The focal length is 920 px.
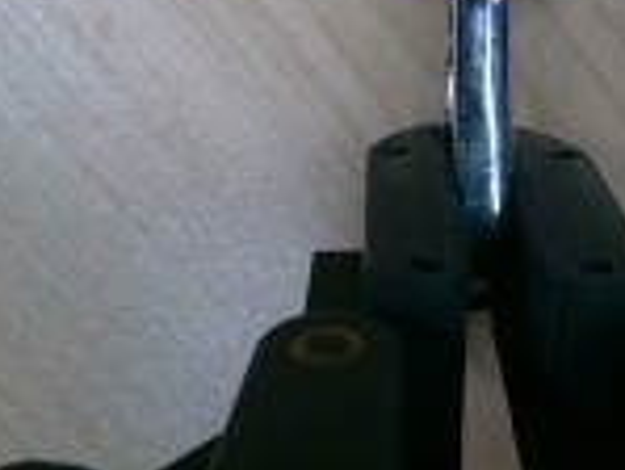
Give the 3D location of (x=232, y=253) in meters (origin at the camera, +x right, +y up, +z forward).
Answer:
(-0.009, -0.002, 0.114)

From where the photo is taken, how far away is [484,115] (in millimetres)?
85

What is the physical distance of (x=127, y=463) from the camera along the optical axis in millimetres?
120

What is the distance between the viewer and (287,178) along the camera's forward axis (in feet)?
0.366

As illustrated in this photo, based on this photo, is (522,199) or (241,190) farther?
(241,190)

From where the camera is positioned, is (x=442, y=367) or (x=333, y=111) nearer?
(x=442, y=367)

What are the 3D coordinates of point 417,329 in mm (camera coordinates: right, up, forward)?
(9, -8, 76)

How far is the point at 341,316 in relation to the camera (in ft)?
0.245

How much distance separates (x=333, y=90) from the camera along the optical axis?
0.358ft

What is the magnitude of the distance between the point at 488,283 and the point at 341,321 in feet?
0.072

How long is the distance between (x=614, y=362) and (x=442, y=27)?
0.048 m

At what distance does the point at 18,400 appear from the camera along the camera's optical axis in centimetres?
12.1

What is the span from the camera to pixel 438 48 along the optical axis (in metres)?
0.105

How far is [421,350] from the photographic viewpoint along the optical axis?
76 mm

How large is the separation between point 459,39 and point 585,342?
0.099 feet

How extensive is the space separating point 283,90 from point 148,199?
0.021 m

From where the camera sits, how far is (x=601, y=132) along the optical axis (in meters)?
0.105

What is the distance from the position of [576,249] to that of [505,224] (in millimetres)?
12

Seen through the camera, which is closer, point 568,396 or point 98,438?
point 568,396

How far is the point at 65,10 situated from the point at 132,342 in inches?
1.64

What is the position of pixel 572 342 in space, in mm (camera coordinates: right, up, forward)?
(22, -9, 75)
